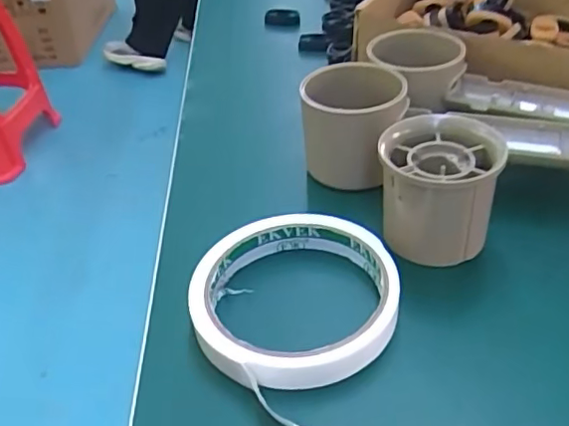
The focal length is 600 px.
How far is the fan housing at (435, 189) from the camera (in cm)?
28.7
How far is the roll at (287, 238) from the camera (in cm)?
26.9
